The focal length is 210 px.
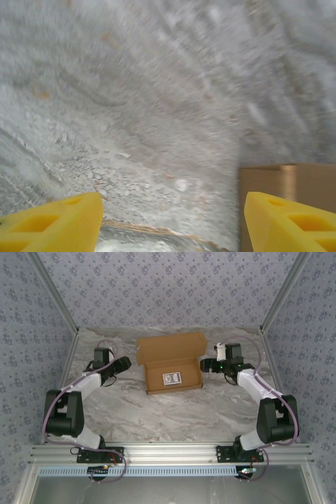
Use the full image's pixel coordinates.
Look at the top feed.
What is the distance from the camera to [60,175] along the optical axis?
13.0 cm

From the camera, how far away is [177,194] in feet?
0.544

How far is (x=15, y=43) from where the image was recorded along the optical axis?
0.421 ft

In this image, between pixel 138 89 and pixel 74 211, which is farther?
pixel 138 89

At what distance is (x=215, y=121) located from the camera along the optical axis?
193mm

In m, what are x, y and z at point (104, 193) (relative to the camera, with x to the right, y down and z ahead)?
(-0.046, 0.046, 0.141)

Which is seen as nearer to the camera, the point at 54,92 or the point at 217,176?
the point at 54,92

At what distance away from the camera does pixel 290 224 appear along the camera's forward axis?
0.204 feet

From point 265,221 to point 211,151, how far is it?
0.113m

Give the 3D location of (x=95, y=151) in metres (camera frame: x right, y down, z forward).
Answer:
(-0.052, 0.017, 0.142)

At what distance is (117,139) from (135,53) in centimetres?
7.0

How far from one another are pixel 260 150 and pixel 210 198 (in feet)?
0.257

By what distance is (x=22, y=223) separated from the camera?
65 mm

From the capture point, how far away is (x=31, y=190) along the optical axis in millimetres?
123

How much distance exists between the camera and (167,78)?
0.574 feet

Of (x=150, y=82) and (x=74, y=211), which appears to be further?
(x=150, y=82)

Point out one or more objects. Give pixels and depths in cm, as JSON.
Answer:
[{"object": "cardboard", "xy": [294, 194], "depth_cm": 15.2}]
